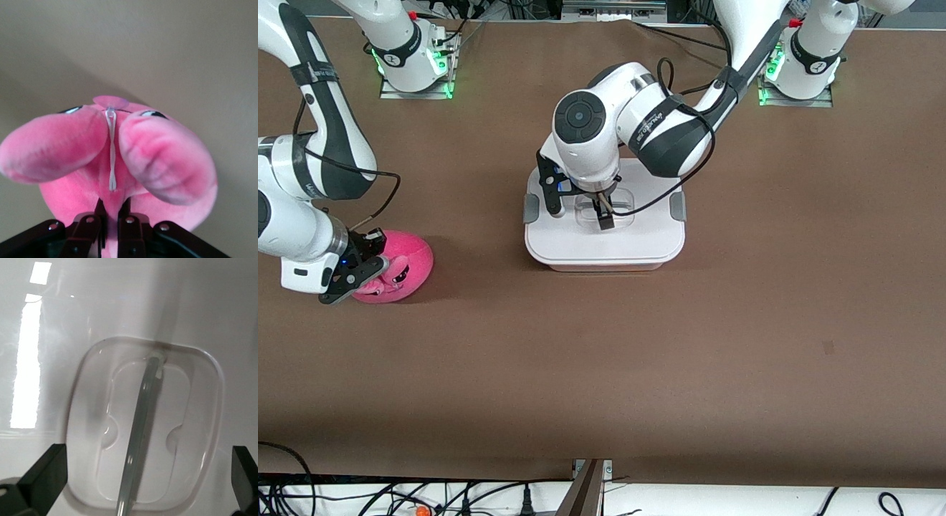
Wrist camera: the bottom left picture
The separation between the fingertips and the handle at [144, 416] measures 28 millimetres.
